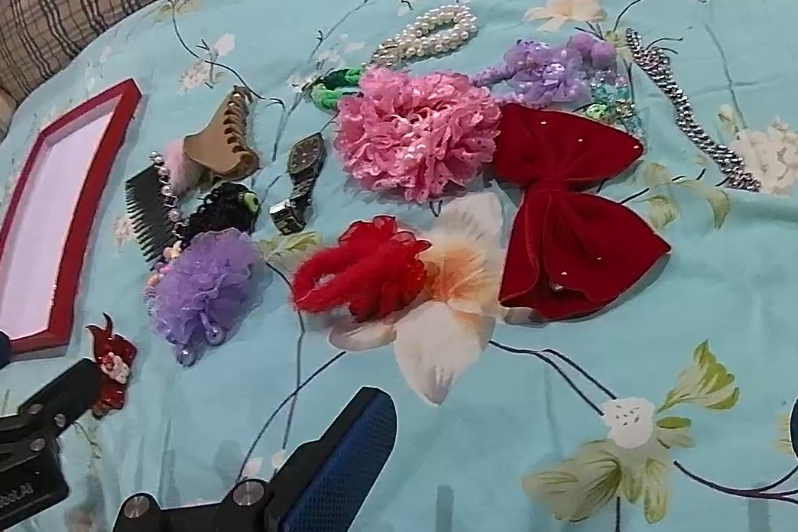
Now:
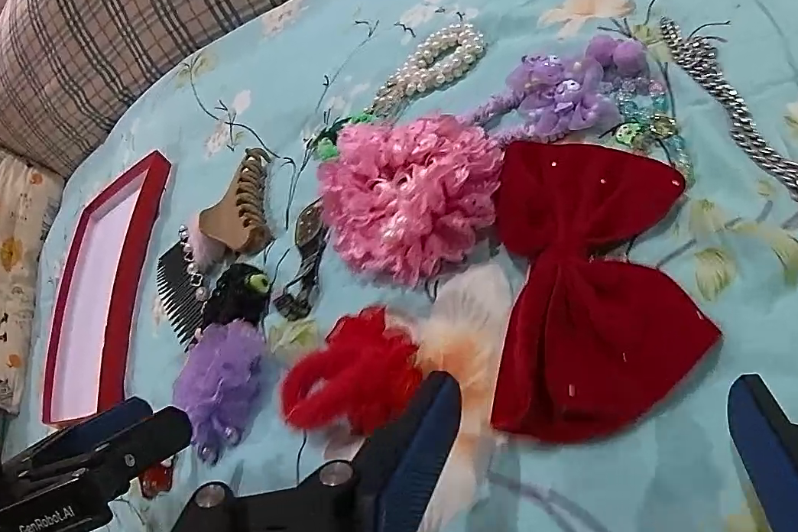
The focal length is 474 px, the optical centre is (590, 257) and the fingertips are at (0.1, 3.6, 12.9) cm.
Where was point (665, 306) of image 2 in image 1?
[631, 228]
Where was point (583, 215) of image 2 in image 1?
[566, 161]
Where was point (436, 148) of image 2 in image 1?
[451, 97]
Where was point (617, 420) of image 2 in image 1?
[596, 301]
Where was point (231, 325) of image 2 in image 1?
[225, 231]
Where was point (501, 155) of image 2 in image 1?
[500, 111]
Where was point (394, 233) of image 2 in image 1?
[413, 156]
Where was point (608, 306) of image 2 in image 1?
[588, 225]
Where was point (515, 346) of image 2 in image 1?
[518, 246]
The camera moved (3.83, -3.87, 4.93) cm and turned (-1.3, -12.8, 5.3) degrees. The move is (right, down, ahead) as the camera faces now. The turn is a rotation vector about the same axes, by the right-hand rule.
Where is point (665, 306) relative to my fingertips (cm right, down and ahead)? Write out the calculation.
Match in image 1: (631, 228)
Lens distortion: small
With the camera's turn undone = (631, 228) rotated by (1.3, 12.8, -5.3) degrees = (738, 207)
Shift in y = 207 - 306 = -99 px
Pixels from centre = 207 - 257 = -50 px
Depth = (focal length * move down - pixels from centre * move ahead) / shift = (474 * (-3.87) - (-50) * 4.93) / (-99) = (-1834.38 - (-246.5)) / (-99) = -1587.88 / (-99) = 16.0 cm
Right of the camera = (x - centre x) * depth / focal length = (665 - 590) * 16.0 / 474 = 2.5 cm
Down from the camera = (y - centre y) * depth / focal length = (306 - 257) * 16.0 / 474 = 1.7 cm
From the fingertips = (right, down, depth) - fingertips = (2.5, 1.7, 16.0) - (0.1, 3.6, 12.9) = (2.4, -1.9, 3.1) cm
Between the fingers? no
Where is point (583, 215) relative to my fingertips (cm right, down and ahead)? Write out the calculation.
Match in image 1: (566, 161)
Lens distortion: small
With the camera's turn undone = (566, 161) rotated by (1.3, 12.8, -5.3) degrees = (663, 146)
Shift in x = 663 - 583 = 80 px
Pixels from centre = 663 - 590 = 73 px
Depth = (focal length * move right - pixels from centre * move ahead) / shift = (474 * 3.83 - 73 * 4.93) / 80 = (1815.42 - 359.89) / 80 = 1455.53 / 80 = 18.2 cm
Right of the camera = (x - centre x) * depth / focal length = (583 - 590) * 18.2 / 474 = -0.3 cm
Down from the camera = (y - centre y) * depth / focal length = (215 - 257) * 18.2 / 474 = -1.6 cm
From the fingertips = (right, down, depth) - fingertips = (-0.3, -1.6, 18.2) - (0.1, 3.6, 12.9) = (-0.4, -5.2, 5.3) cm
Between the fingers? no
